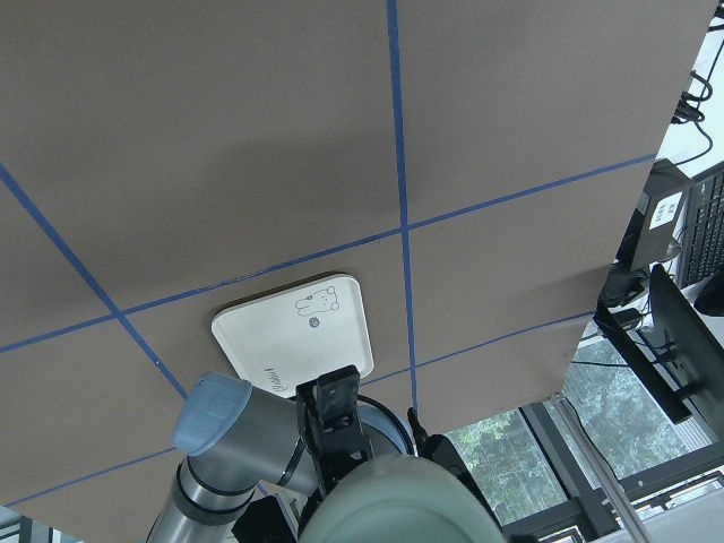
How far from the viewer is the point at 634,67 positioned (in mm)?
636

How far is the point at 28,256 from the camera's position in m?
0.578

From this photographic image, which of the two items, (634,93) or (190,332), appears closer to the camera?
(634,93)

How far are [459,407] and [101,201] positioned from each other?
0.948 m

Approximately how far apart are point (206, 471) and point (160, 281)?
27.1 cm

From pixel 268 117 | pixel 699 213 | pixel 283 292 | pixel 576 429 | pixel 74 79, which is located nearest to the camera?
pixel 74 79

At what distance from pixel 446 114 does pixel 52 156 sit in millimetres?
413

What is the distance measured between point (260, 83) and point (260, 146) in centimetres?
7.2

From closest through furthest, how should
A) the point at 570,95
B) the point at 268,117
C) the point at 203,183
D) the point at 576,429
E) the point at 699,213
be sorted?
the point at 268,117, the point at 203,183, the point at 570,95, the point at 699,213, the point at 576,429

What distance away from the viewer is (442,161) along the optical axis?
2.153 ft

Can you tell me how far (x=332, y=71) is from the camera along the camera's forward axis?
524 millimetres

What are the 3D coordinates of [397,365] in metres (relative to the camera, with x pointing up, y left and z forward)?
(-0.178, -0.069, 1.010)

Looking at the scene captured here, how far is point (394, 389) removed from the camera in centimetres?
107.9

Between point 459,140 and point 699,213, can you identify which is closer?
point 459,140

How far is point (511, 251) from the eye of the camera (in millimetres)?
843

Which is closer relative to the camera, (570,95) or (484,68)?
(484,68)

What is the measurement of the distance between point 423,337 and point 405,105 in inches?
19.29

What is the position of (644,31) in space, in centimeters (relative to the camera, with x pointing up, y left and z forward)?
(27.8, -32.4, 59.9)

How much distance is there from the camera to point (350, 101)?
554 mm

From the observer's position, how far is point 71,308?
0.652 m

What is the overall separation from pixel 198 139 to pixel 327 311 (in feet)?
1.170

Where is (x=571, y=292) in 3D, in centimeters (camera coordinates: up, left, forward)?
(-3.6, -39.8, 99.7)

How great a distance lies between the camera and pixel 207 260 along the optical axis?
26.08 inches
